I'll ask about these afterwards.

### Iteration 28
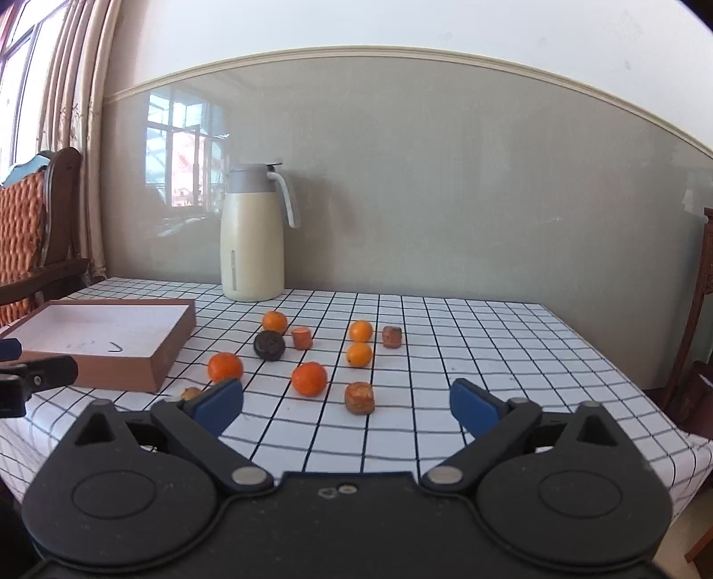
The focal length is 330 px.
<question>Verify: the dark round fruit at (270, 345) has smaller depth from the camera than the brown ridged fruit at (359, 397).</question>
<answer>No</answer>
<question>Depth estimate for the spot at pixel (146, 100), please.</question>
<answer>663 millimetres</answer>
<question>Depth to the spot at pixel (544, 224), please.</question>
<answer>649 millimetres</answer>

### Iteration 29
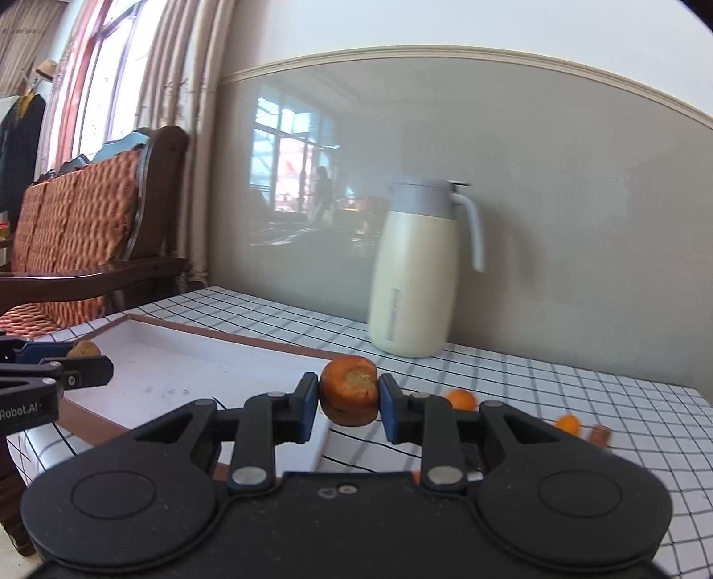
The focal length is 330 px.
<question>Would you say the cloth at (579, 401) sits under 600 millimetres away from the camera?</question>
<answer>Yes</answer>

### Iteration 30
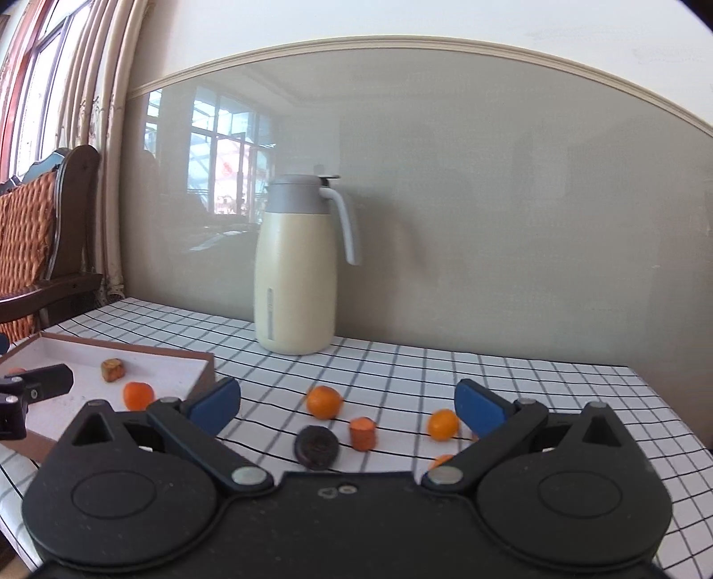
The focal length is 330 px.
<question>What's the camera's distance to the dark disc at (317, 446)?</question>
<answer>277 millimetres</answer>
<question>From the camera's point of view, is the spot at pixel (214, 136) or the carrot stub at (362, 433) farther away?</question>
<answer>The spot at pixel (214, 136)</answer>
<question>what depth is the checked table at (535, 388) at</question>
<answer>427 millimetres</answer>
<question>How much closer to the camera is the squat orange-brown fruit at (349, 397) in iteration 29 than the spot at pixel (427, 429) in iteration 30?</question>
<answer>203 millimetres</answer>
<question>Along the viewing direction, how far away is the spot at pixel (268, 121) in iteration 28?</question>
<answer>660 millimetres</answer>

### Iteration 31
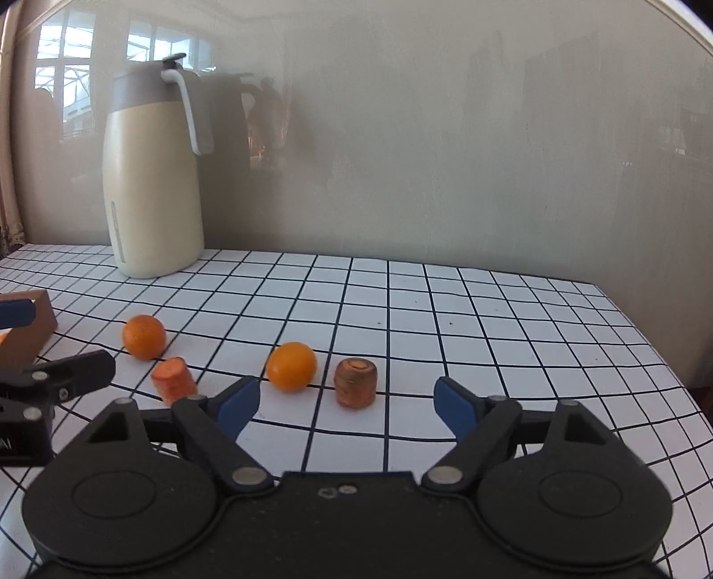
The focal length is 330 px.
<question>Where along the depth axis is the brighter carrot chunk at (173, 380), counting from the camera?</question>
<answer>197 millimetres</answer>
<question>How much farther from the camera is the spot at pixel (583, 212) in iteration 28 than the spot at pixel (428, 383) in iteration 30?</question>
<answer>177 millimetres</answer>

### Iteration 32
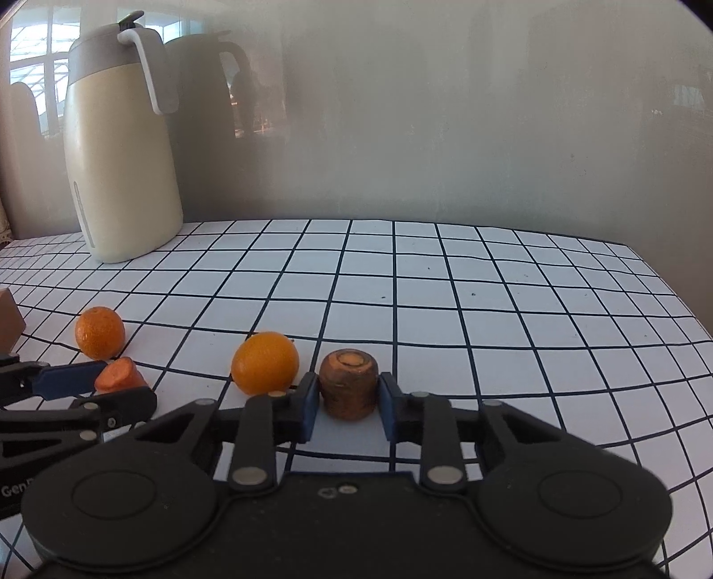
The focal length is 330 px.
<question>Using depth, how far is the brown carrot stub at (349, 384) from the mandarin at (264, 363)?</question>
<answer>47 millimetres</answer>
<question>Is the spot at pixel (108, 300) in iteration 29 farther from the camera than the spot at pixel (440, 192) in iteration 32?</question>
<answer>Yes</answer>
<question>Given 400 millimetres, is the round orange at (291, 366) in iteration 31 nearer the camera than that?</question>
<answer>Yes</answer>
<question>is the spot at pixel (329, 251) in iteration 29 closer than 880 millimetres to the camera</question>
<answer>Yes</answer>
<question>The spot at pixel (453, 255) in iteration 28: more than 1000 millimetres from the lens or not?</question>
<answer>No</answer>
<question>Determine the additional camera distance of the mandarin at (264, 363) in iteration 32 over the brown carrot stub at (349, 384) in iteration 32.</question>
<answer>23 millimetres</answer>
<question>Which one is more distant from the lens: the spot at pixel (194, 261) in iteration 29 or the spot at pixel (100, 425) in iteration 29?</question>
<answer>The spot at pixel (194, 261) in iteration 29</answer>
